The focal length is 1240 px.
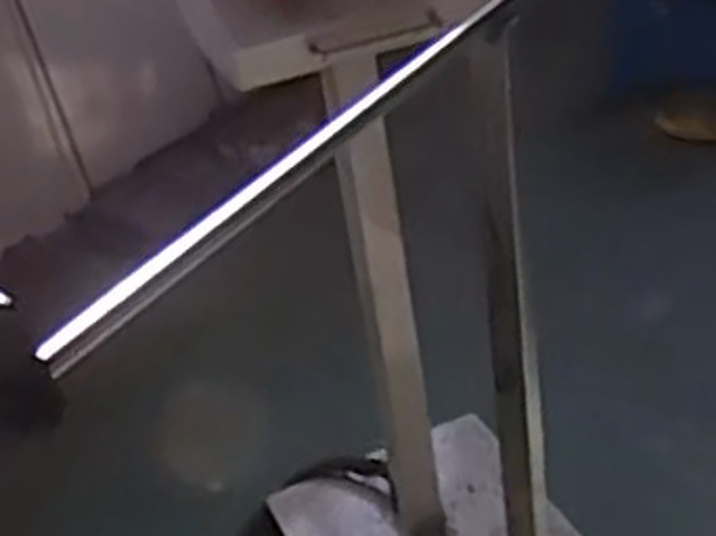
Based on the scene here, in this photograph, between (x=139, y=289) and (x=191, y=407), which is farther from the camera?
(x=191, y=407)

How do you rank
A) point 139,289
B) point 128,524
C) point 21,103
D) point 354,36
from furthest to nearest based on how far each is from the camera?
point 21,103 → point 128,524 → point 354,36 → point 139,289

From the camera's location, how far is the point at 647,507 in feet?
6.661

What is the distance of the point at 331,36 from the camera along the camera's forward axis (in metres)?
1.522

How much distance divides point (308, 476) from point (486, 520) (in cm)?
33.6

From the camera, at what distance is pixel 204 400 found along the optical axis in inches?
82.40

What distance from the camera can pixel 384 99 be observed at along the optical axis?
1.116 m

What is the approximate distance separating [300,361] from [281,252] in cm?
18.9

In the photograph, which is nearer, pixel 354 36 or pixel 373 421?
pixel 354 36

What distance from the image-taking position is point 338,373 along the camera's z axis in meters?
2.147

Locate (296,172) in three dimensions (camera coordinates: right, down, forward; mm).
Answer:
(-50, -78, 1021)

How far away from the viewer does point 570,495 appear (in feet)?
6.744

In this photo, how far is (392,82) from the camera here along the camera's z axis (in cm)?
112.7

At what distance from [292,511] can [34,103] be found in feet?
3.884

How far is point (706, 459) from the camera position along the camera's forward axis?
2136 mm

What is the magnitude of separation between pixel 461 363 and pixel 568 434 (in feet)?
0.753

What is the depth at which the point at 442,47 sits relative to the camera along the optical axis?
1.176 m

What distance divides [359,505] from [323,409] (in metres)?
0.177

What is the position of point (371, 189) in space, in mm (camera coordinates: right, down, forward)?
(19, -107, 1683)

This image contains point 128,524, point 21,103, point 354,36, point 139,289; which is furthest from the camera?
point 21,103

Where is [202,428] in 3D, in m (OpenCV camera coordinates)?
(-0.254, 0.262, 2.090)

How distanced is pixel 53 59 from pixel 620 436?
4.919 feet
